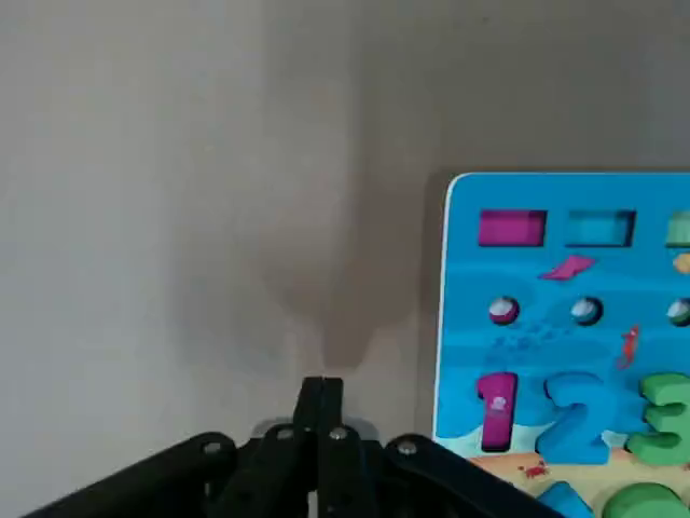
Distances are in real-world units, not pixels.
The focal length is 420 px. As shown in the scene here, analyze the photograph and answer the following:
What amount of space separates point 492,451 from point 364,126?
143mm

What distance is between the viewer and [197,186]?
6.21 inches

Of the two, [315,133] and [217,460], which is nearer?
[217,460]

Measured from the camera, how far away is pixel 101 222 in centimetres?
16.1

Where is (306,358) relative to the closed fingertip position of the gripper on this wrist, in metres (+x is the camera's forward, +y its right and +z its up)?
(0.018, -0.008, 0.012)

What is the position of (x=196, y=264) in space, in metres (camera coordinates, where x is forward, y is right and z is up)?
(0.165, -0.059, 0.000)

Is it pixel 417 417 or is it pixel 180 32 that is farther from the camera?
pixel 417 417

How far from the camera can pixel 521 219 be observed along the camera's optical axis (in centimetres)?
15.4

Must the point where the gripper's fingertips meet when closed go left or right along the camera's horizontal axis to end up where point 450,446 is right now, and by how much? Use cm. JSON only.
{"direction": "right", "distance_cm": 5.2}

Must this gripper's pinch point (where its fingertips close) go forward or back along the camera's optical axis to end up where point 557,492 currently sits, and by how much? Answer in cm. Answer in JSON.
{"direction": "forward", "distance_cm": 2.1}

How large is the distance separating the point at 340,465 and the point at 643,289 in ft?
0.450

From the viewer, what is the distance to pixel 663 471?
178 millimetres

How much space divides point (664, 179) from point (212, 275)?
17.2cm

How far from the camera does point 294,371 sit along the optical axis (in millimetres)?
175

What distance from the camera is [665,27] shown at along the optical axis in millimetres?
142

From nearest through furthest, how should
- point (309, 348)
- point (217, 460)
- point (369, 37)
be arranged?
point (217, 460)
point (369, 37)
point (309, 348)

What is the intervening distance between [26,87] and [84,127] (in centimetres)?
2.4

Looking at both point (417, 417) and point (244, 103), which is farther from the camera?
point (417, 417)

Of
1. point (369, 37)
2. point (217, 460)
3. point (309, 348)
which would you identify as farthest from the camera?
point (309, 348)

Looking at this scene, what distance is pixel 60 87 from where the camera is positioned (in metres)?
0.150

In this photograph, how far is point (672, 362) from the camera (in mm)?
164

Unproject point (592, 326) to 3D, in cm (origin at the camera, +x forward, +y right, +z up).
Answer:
(16.2, 9.5, -2.4)

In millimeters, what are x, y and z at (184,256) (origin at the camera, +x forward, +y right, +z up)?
(164, -64, 3)

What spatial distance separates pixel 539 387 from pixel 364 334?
0.242 ft

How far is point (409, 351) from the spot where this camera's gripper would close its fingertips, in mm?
41

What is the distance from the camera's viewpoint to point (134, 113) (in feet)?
0.499
